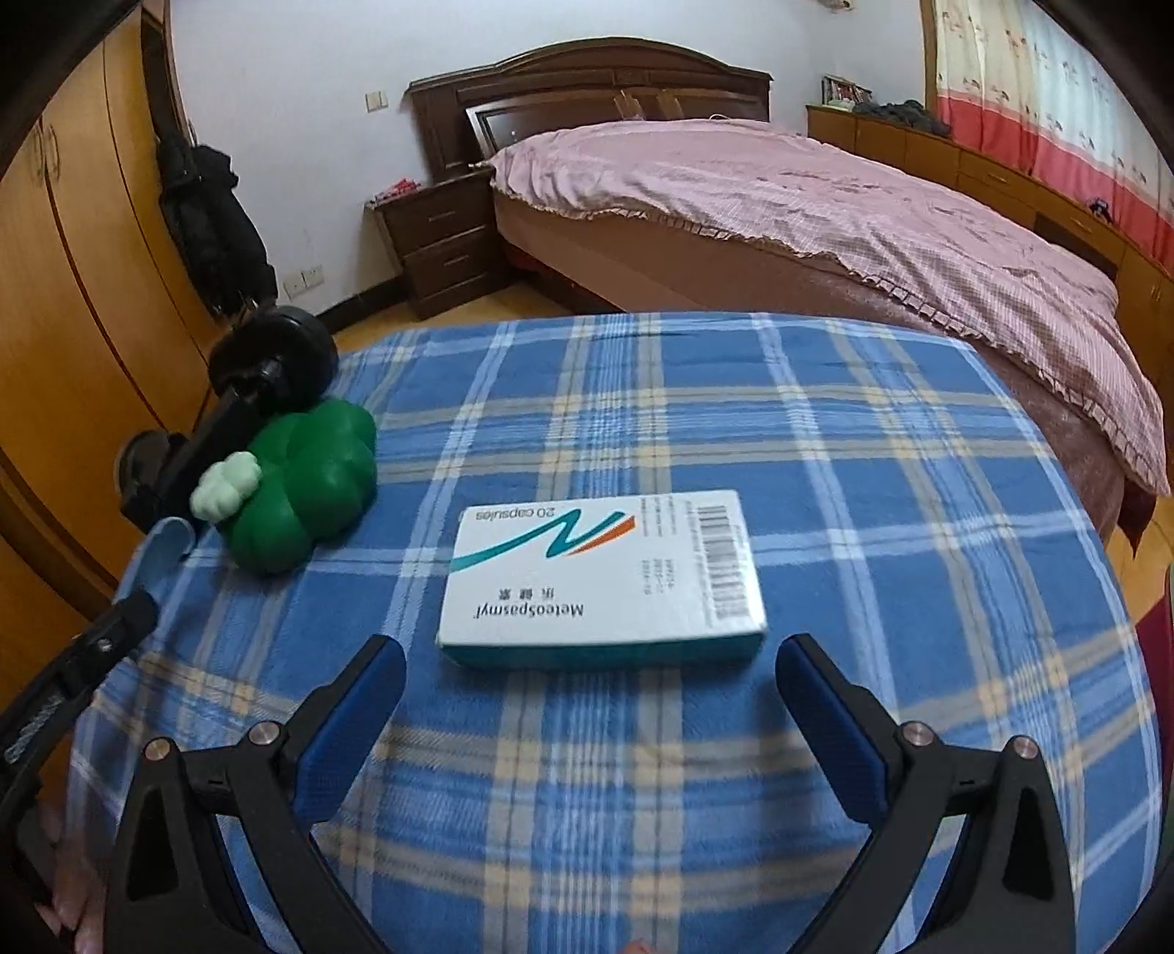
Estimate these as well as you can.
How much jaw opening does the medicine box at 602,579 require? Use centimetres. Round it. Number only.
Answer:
5
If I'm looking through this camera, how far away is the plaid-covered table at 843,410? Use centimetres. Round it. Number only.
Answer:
18
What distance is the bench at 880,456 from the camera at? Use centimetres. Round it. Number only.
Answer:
16
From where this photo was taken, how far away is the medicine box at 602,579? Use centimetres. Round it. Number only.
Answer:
12
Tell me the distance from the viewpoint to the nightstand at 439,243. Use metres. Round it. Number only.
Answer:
1.37
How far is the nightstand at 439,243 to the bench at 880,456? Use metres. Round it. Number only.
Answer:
1.68
